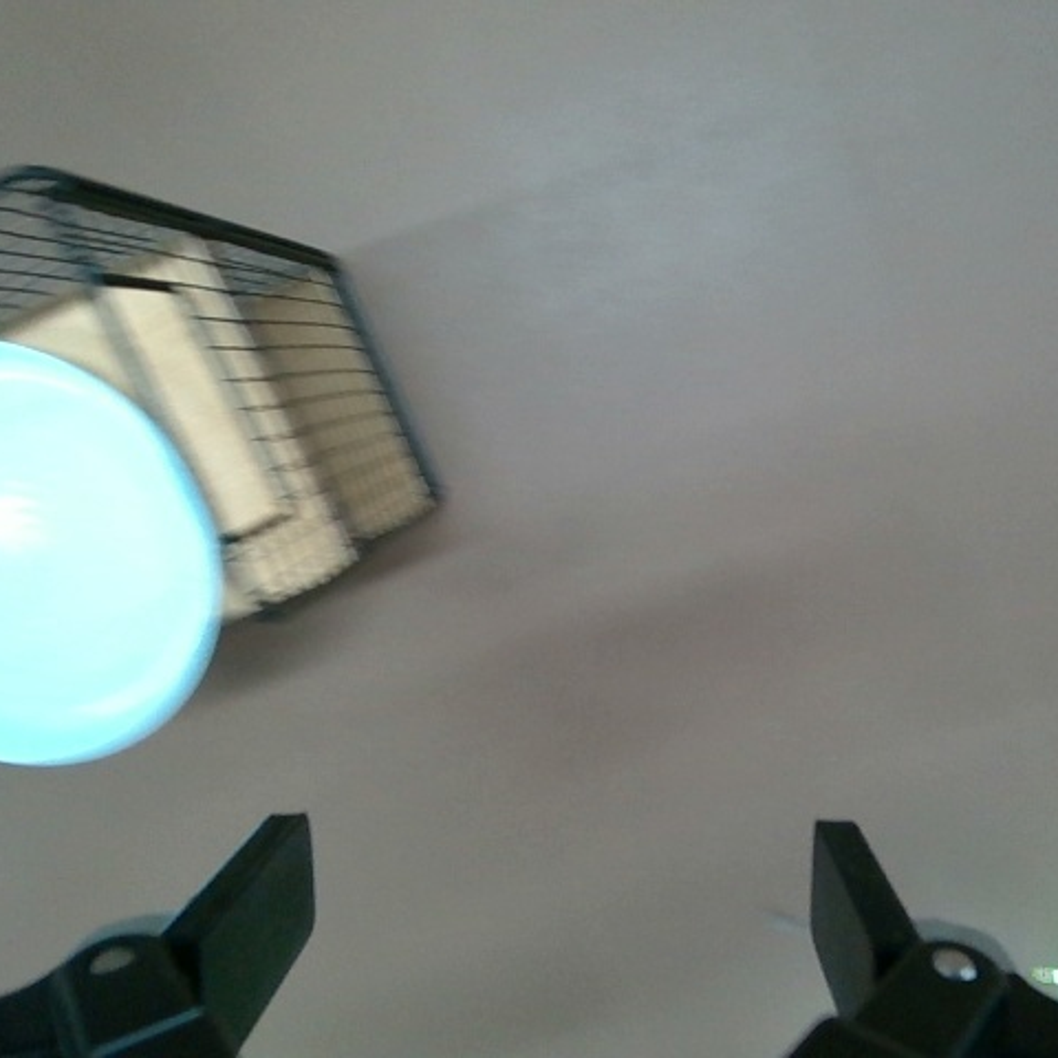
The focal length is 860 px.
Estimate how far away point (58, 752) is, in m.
0.37
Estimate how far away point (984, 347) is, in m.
0.50
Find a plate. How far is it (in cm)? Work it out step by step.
Position in the image: (49, 552)
Edge pixels: (70, 364), (70, 763)
Size in pixels = 763 - 364 = 399 px
Real size ≈ 17.0 cm
Depth = focal length · real size / size in pixels = 860 · 17.0 / 399 = 36.6 cm
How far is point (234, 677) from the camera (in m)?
0.56
